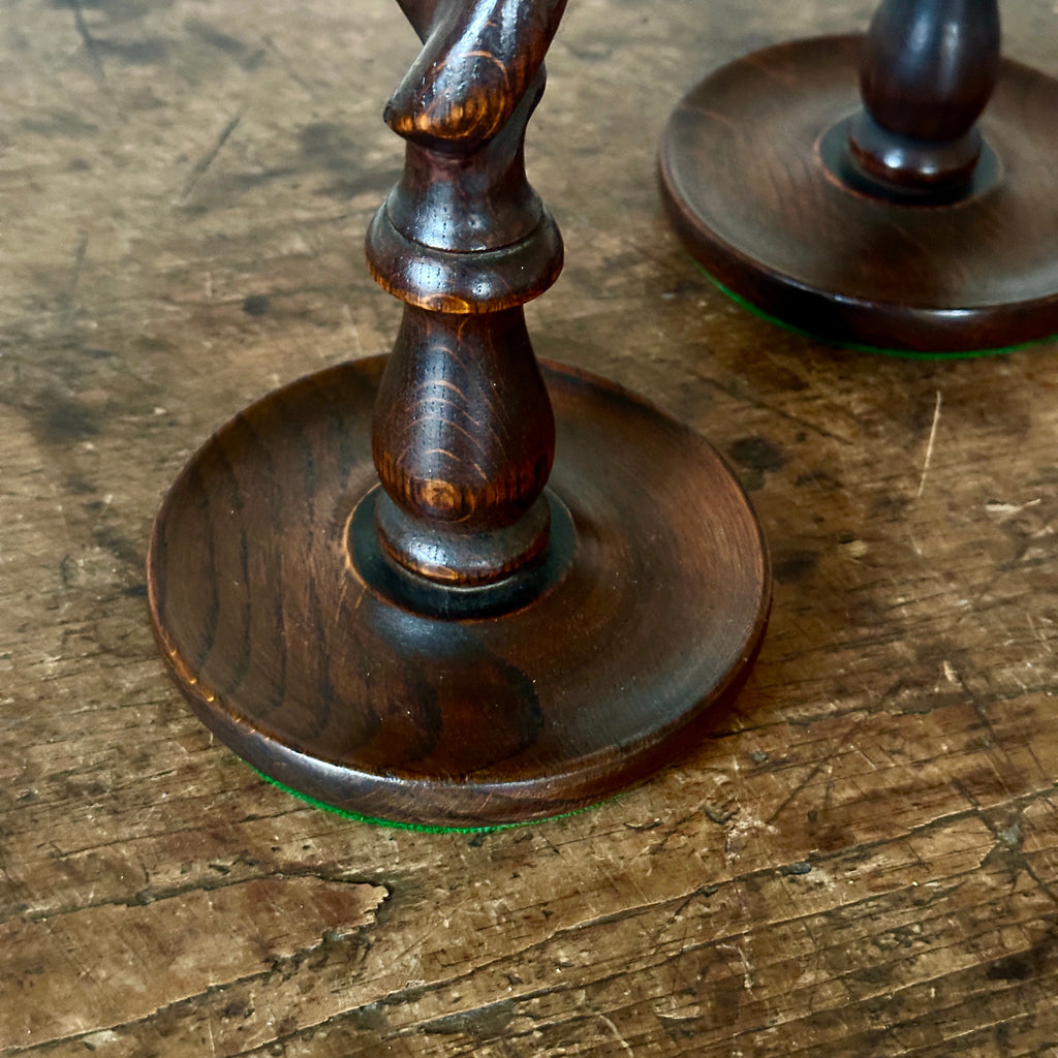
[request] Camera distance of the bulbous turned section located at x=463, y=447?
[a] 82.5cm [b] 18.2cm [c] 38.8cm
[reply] c
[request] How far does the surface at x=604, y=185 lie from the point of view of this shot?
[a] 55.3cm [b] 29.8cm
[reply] a
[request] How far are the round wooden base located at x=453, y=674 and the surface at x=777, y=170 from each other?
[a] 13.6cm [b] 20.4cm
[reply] b
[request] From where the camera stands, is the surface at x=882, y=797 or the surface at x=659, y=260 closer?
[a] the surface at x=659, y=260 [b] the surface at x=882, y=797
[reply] b
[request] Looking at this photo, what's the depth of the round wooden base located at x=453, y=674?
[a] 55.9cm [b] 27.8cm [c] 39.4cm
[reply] c
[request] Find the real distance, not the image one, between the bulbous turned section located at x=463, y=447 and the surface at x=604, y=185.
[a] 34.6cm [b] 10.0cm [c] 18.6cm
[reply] c
